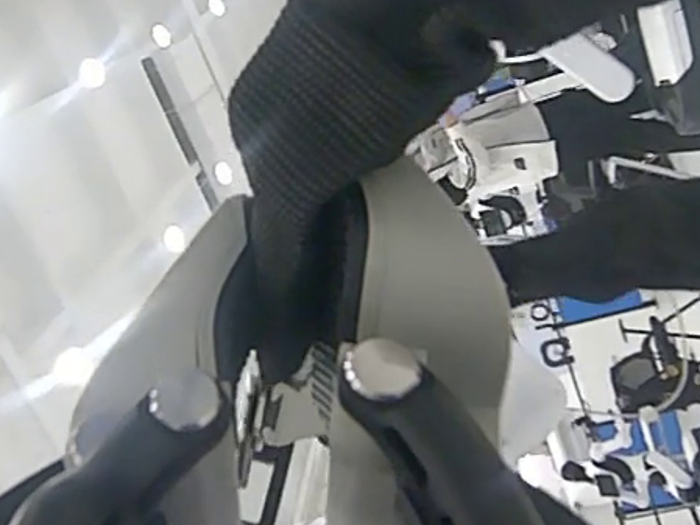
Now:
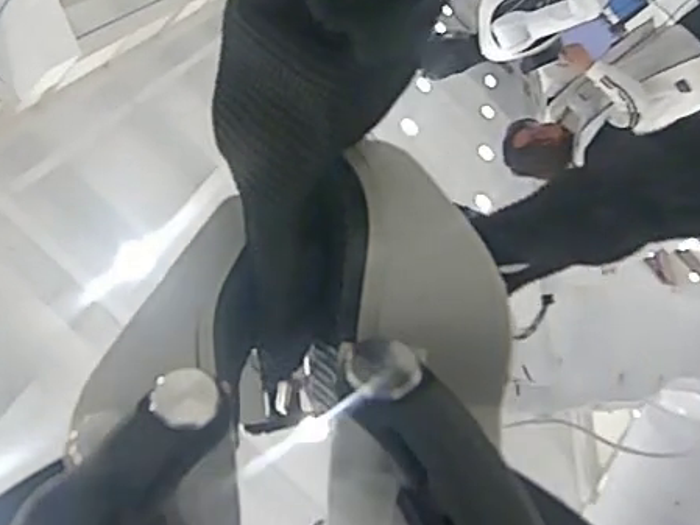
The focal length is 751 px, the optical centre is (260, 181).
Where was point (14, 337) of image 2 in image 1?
out of view
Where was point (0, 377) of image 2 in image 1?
out of view
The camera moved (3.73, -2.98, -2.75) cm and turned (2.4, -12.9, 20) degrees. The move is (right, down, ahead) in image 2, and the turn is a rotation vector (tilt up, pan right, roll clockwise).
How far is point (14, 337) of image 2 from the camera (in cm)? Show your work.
Same point in image 1: out of view, so can't triangulate
Estimated depth ≈ 537.2 cm
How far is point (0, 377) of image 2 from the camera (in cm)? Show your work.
Same point in image 1: out of view, so can't triangulate
Estimated depth ≈ 514.6 cm
